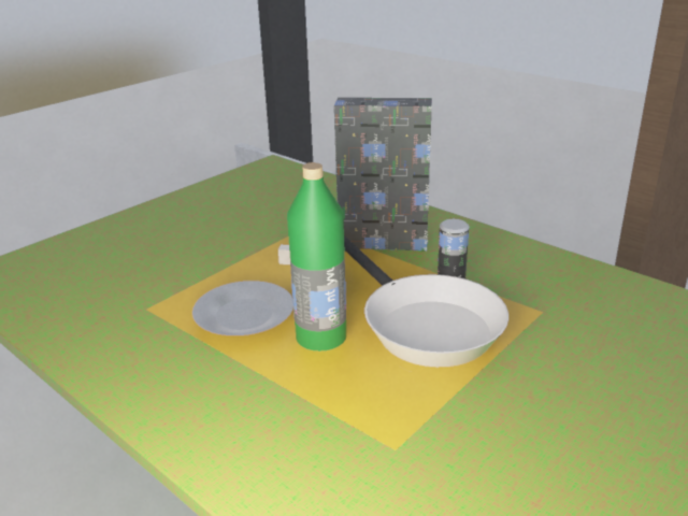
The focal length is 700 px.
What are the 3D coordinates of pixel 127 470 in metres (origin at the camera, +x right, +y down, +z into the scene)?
(-0.628, 0.615, 2.032)

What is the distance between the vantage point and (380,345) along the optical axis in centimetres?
117.7

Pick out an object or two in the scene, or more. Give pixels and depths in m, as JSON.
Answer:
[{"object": "bottle", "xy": [317, 263], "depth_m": 1.088}, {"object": "plate", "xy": [243, 307], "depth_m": 1.284}, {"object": "pan", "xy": [431, 315], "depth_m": 1.246}, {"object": "can", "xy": [453, 248], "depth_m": 1.264}]

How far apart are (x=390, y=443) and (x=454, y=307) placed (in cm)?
36.0

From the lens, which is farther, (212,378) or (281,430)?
(212,378)

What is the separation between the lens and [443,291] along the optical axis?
50.53 inches

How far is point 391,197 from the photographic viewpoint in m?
1.416

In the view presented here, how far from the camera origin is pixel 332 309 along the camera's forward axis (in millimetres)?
1135

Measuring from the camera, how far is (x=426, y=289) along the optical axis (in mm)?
1287

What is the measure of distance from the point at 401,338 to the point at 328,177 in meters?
0.744

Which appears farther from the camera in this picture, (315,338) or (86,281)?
(86,281)

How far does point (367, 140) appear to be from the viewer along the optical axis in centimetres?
136.4

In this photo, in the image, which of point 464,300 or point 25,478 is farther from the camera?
point 25,478

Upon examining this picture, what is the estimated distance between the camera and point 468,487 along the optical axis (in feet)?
2.961

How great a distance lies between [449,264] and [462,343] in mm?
171

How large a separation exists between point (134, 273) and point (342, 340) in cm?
49.2

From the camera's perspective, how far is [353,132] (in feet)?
4.464

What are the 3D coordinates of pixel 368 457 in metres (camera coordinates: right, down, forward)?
(0.033, 0.271, 0.954)
